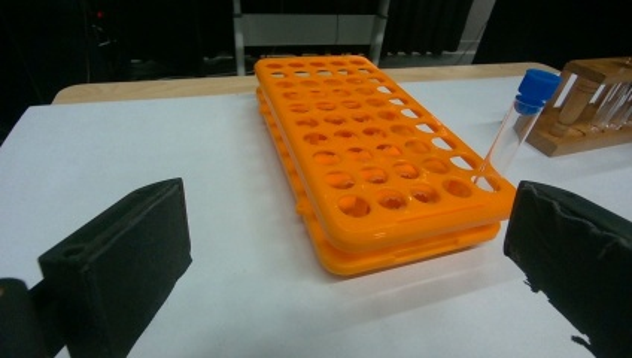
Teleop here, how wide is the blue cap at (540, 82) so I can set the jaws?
1.5 centimetres
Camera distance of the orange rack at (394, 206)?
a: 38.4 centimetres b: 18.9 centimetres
b
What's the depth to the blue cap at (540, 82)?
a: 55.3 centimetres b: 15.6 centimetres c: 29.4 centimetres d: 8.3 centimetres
b
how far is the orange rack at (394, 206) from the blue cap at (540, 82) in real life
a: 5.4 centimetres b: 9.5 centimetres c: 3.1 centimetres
b
